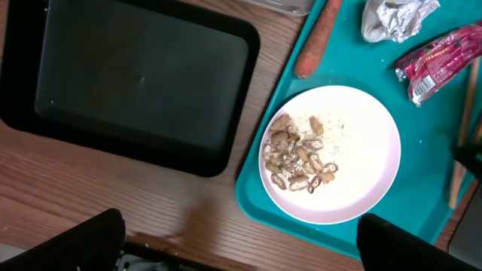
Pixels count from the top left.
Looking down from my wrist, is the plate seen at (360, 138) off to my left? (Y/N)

N

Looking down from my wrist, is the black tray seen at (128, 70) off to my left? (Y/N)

Y

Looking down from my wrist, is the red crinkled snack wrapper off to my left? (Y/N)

N

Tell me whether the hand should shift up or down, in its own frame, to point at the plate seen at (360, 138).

Down

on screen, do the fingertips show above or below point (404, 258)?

Above

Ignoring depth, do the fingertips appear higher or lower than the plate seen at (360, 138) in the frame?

Lower

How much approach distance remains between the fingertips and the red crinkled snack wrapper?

Around 23.2 cm

